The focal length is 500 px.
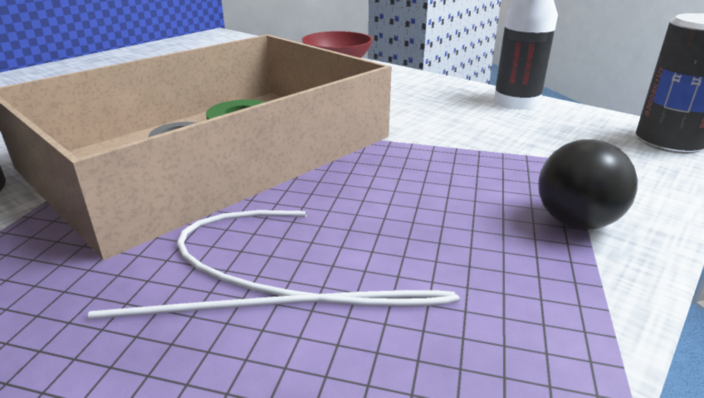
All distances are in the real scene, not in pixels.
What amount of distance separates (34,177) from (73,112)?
95mm

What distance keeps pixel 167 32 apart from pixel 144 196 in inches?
26.42

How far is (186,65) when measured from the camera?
548 mm

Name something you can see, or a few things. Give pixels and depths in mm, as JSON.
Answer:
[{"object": "bowl", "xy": [340, 41], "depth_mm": 813}, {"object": "ball", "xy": [588, 184], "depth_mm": 341}]

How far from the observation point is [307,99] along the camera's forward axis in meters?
0.429

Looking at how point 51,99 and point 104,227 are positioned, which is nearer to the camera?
point 104,227

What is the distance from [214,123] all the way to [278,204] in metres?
0.083

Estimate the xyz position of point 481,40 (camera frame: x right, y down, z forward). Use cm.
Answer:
(46.0, -56.6, 179.0)

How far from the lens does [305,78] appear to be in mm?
586

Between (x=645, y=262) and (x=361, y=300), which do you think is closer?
(x=361, y=300)

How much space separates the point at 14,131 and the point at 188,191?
15.8 cm

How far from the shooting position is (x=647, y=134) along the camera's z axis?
1.664 feet

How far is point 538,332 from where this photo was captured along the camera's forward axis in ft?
0.946

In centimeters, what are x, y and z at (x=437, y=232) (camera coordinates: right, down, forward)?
(6.4, 2.5, 37.6)

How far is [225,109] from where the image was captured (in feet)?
1.773

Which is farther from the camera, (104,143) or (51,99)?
(104,143)

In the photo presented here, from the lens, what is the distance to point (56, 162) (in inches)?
13.38

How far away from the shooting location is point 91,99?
0.491 metres
